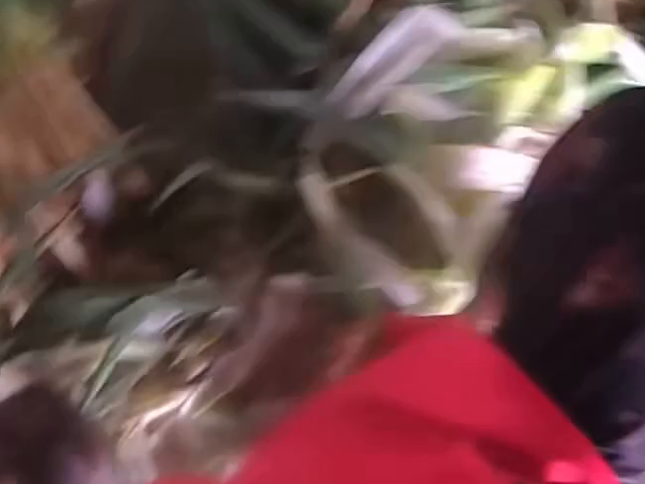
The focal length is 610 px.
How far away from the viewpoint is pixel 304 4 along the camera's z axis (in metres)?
0.73

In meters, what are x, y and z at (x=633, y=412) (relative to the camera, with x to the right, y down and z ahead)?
(0.204, 0.109, 0.351)

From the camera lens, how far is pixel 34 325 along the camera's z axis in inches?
28.86

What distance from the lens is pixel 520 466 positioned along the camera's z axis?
33.6cm

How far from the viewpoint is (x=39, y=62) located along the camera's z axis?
0.73m

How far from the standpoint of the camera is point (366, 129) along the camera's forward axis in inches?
26.37

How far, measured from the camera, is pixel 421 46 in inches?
25.85

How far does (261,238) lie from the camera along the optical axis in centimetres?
75.6

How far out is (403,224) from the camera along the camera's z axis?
63.7cm

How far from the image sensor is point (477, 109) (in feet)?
2.23

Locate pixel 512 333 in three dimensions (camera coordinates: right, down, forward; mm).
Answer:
(129, 61, 398)

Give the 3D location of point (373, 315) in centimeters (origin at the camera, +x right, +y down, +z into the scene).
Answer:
(5.3, 7.6, 63.0)
